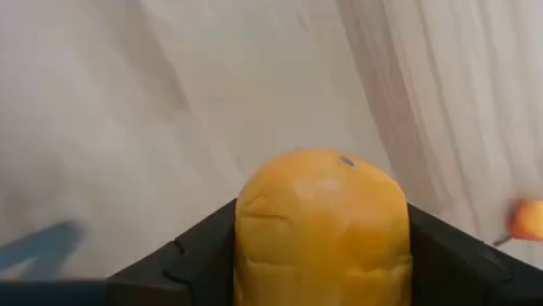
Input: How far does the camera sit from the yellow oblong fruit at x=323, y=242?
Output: The depth is 7.7cm.
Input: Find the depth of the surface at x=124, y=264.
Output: The surface at x=124, y=264 sits about 26.1cm away.
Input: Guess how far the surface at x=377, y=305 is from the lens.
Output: 7.9cm or so.
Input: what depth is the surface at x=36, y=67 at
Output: Depth: 21.3cm.
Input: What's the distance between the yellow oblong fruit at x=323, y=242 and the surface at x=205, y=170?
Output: I'd say 17.4cm.
